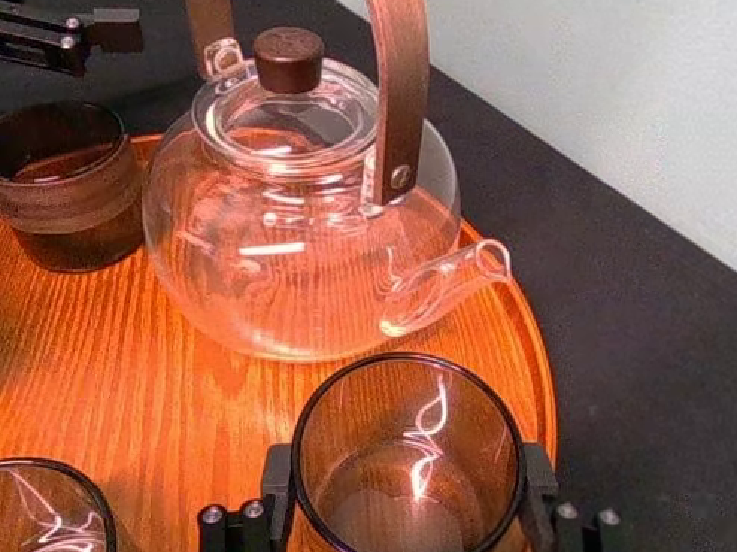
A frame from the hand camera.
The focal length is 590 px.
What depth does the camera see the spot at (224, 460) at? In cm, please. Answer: The spot at (224, 460) sits about 23.4 cm away.
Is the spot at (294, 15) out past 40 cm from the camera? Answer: yes
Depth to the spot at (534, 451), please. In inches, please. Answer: The spot at (534, 451) sits about 6.7 in away.
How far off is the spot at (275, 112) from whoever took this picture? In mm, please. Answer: That's 232 mm.
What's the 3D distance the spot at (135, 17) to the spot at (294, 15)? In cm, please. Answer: 30.8 cm
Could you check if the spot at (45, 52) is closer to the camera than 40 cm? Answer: yes
